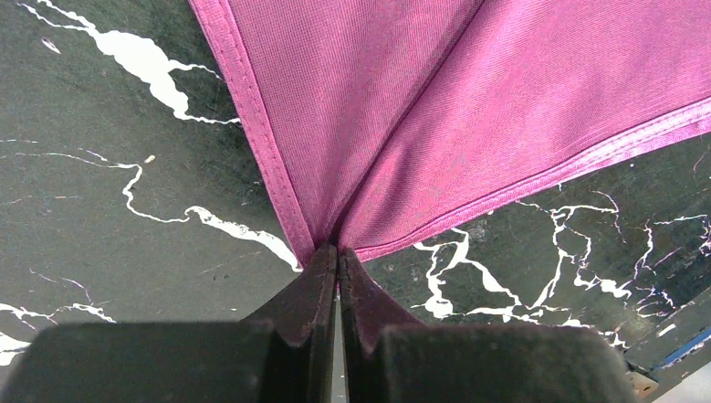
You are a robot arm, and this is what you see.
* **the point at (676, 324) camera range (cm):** 29
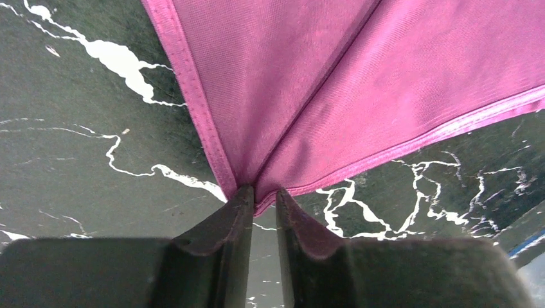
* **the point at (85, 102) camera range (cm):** 11
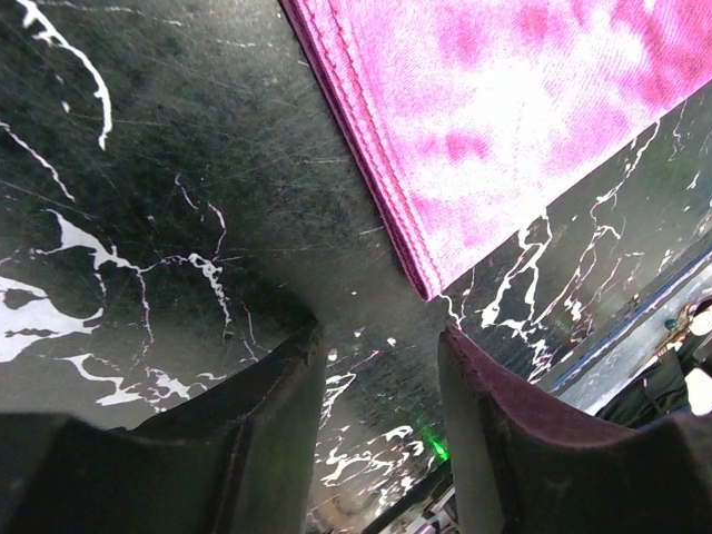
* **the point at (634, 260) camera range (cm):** 31
